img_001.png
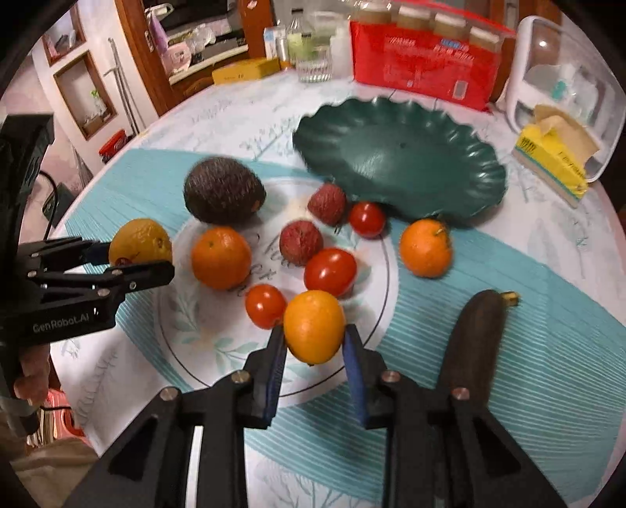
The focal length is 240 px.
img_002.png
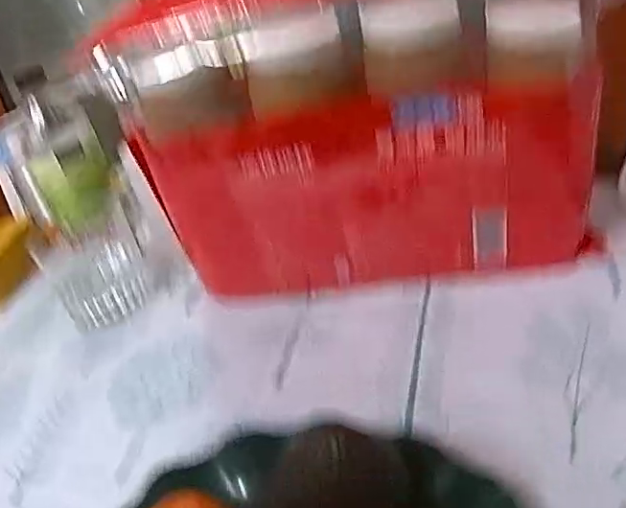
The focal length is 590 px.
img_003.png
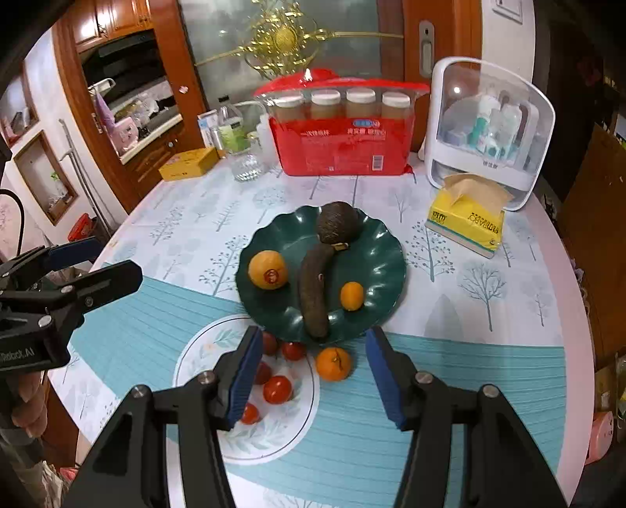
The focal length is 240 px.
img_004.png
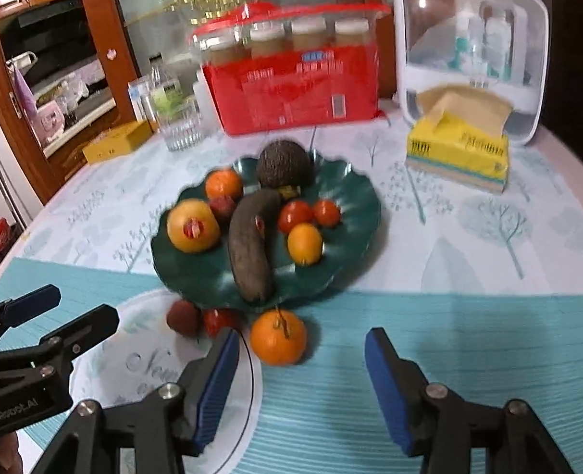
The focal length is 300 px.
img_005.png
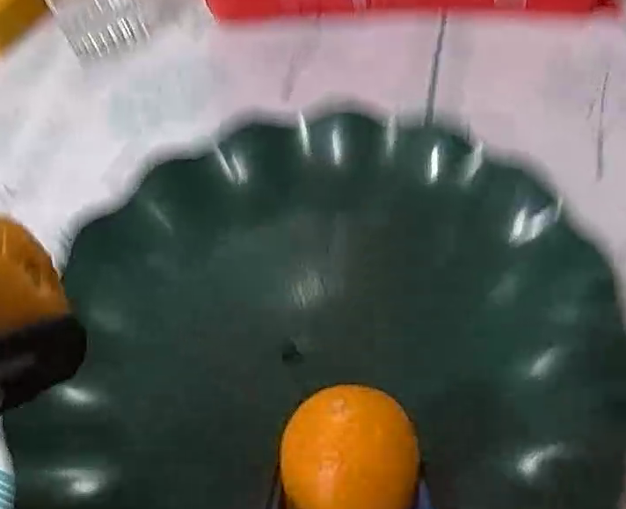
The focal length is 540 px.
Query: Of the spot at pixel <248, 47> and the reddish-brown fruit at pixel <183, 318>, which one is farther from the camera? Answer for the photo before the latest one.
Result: spot at pixel <248, 47>
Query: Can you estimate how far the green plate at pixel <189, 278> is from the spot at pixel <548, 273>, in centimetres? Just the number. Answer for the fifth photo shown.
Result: 14.7
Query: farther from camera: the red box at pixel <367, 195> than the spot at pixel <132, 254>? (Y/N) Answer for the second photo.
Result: N
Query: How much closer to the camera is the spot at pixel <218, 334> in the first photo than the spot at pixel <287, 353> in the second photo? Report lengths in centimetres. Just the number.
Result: 22.0
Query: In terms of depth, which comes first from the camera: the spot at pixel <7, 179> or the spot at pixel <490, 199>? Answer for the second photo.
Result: spot at pixel <490, 199>
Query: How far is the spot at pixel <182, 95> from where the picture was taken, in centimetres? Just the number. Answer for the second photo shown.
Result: 33.2
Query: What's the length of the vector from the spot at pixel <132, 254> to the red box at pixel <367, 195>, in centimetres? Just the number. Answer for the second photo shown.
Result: 21.2
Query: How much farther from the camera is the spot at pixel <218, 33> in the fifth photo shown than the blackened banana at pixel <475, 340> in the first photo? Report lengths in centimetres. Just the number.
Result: 26.4
